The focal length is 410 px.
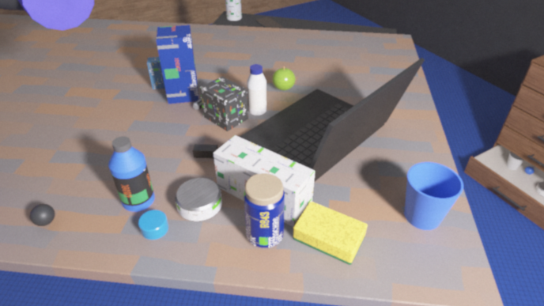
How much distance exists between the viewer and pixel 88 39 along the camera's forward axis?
4.373 ft

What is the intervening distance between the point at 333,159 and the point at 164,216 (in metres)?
0.340

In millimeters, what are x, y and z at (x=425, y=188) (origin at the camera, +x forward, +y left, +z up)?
(764, -286, -66)

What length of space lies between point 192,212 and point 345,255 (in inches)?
10.89

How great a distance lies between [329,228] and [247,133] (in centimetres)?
33.1

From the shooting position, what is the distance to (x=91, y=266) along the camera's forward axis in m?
0.683

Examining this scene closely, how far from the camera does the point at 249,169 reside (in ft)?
2.383

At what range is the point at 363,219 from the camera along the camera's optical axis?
758mm

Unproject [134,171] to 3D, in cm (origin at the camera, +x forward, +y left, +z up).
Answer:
(71.5, 23.9, -3.1)

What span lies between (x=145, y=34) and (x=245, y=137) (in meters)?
0.673

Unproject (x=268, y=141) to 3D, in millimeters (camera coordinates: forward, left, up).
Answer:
(911, 7, 25)

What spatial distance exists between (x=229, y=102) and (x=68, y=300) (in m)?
1.180

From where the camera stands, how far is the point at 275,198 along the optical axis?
25.00 inches

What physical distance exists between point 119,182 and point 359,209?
44.2cm

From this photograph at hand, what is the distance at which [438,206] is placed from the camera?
2.239ft

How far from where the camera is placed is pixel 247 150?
765 mm

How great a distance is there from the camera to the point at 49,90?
1.095 metres

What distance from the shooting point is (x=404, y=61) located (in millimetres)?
1221
